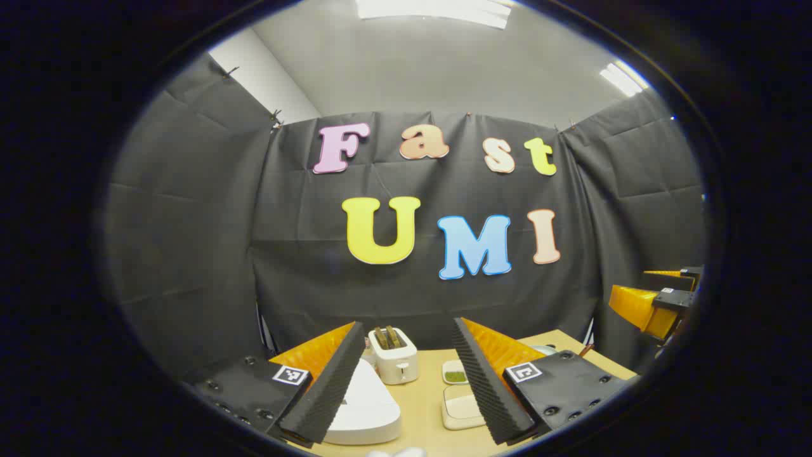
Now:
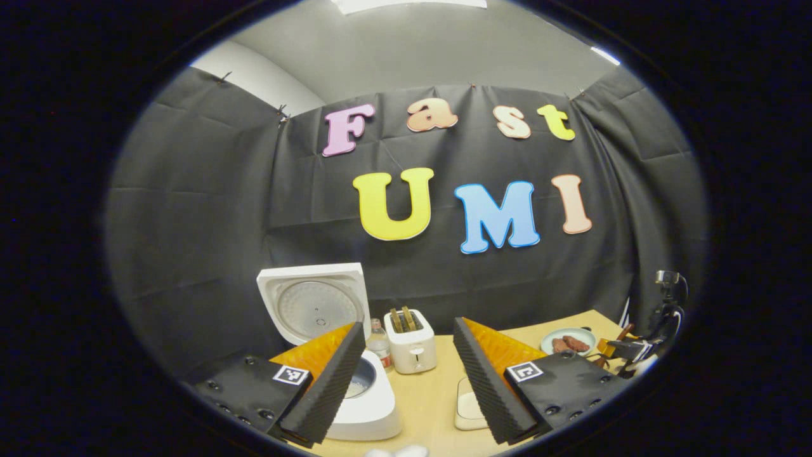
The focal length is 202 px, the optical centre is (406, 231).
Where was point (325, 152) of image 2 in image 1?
[315, 169]
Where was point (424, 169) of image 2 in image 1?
[411, 199]
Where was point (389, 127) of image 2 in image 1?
[382, 150]
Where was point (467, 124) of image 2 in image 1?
[456, 155]
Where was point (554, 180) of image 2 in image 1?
[530, 215]
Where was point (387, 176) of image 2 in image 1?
[376, 202]
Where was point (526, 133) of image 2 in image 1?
[510, 168]
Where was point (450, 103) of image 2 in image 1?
[443, 132]
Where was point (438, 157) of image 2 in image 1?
[426, 187]
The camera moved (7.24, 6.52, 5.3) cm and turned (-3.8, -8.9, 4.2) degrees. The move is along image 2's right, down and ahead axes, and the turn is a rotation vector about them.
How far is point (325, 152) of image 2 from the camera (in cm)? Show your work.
Same point in image 1: (315, 169)
Lens distortion: too large to triangulate
Estimated depth ~ 93.9 cm
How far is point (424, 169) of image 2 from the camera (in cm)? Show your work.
Same point in image 1: (411, 199)
Lens distortion: too large to triangulate
Estimated depth ~ 85.2 cm
